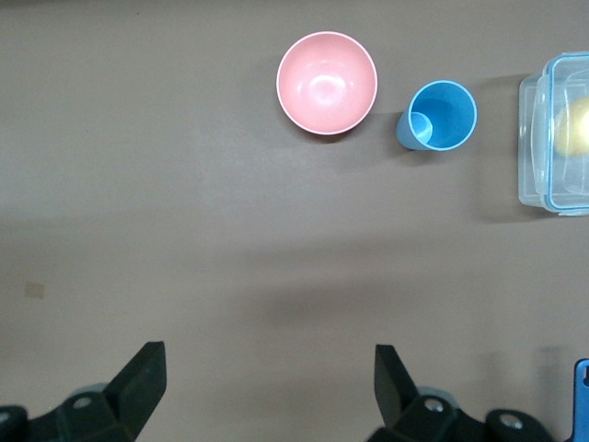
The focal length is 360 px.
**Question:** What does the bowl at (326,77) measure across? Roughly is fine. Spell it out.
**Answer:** Five inches

